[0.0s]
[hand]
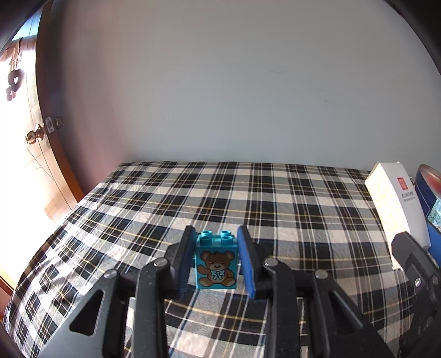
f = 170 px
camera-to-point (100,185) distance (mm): 349
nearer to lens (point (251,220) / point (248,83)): point (251,220)
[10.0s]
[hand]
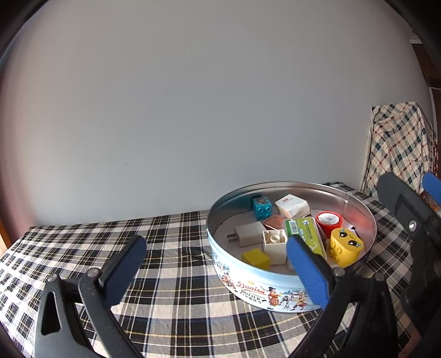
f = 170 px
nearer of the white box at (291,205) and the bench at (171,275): bench
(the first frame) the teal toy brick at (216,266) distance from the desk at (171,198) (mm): 184
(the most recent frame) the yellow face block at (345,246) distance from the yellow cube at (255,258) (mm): 124
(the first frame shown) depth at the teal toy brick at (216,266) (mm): 107
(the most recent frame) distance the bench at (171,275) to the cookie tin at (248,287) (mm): 120
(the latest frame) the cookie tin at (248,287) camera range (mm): 148
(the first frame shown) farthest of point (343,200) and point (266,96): point (266,96)
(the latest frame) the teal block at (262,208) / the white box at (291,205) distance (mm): 60
